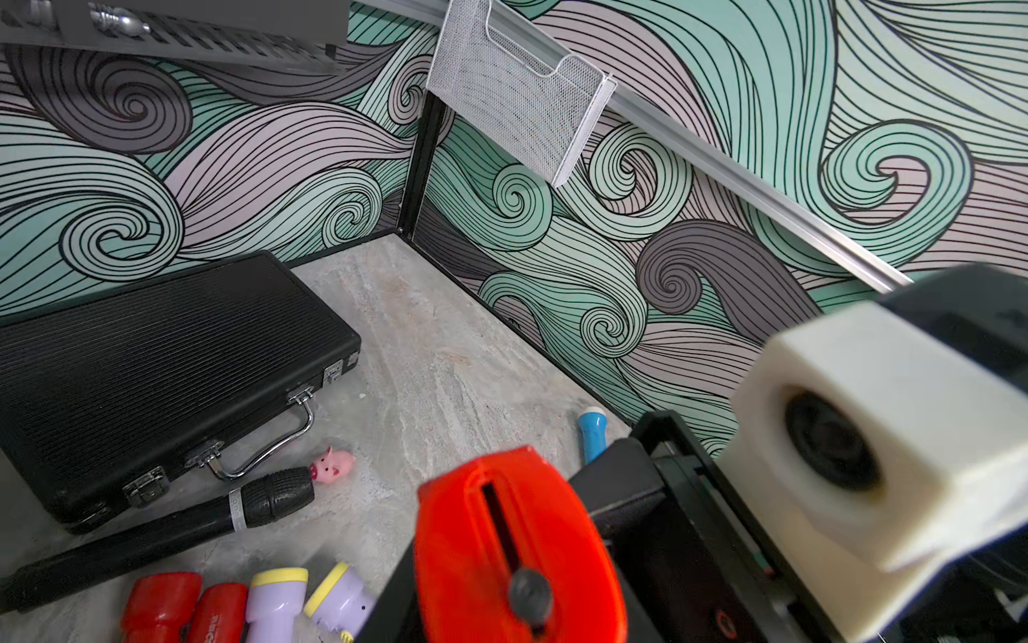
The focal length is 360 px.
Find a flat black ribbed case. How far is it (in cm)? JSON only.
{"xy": [156, 378], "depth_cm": 35.9}
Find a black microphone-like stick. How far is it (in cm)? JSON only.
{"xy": [156, 535], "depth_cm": 31.3}
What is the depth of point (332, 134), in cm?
56.6
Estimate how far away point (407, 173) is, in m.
0.76
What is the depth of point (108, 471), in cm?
30.1
